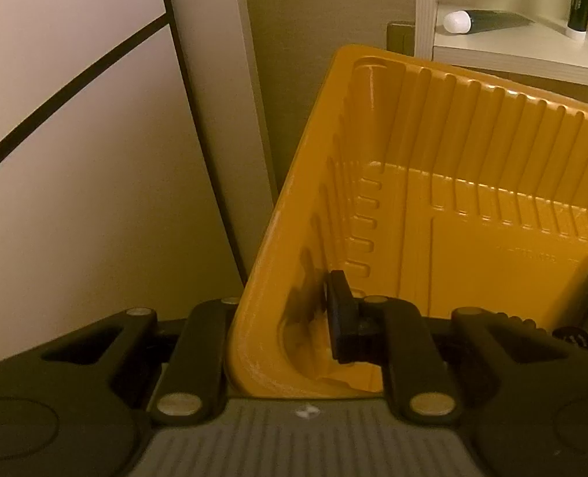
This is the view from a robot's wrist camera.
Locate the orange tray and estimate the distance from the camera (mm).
(492, 99), 221 mm
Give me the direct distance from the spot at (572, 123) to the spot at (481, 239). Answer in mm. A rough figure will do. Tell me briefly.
~95 mm
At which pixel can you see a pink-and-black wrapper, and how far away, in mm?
I don't see the pink-and-black wrapper anywhere in the frame.
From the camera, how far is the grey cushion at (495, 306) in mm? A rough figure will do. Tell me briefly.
This photo doesn't show any grey cushion.
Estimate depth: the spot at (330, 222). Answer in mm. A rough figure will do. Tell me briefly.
165 mm.
